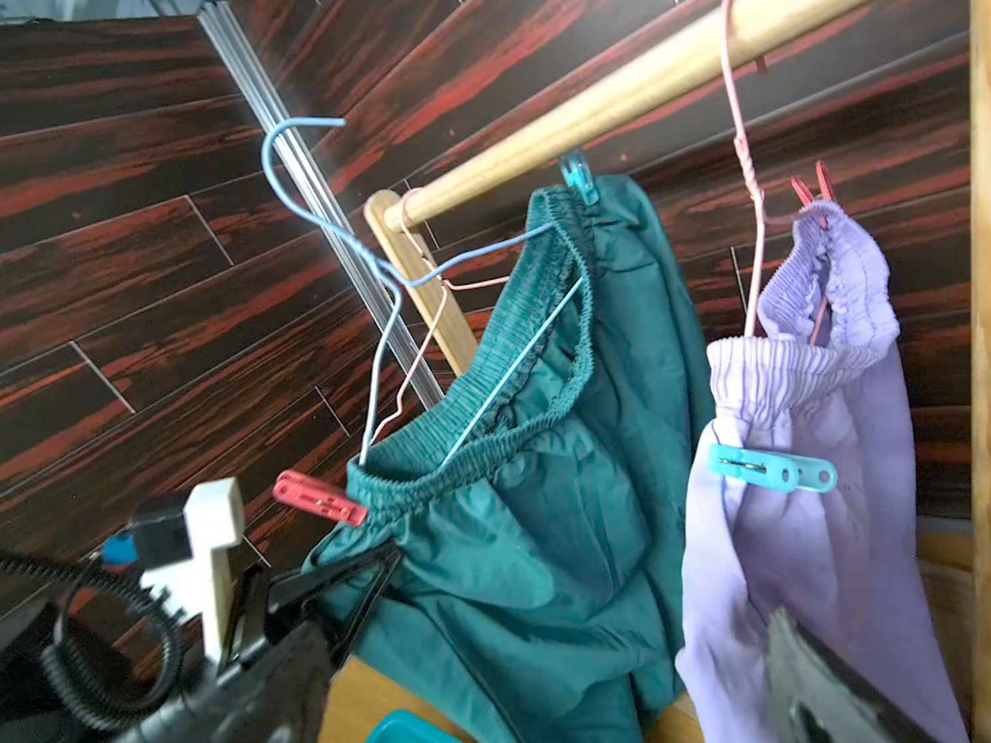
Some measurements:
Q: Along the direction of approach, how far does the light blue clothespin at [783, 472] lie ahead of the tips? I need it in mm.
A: roughly 84 mm
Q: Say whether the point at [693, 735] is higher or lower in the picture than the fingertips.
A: lower
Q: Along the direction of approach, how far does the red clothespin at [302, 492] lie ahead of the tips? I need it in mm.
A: roughly 159 mm
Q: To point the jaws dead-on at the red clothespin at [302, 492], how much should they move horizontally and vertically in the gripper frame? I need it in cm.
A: left: 14.7 cm and down: 9.2 cm
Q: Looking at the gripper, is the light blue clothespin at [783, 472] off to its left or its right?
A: right
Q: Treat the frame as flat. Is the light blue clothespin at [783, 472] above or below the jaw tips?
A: above
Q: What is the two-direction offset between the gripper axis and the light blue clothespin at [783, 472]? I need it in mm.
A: right: 98 mm and down: 21 mm
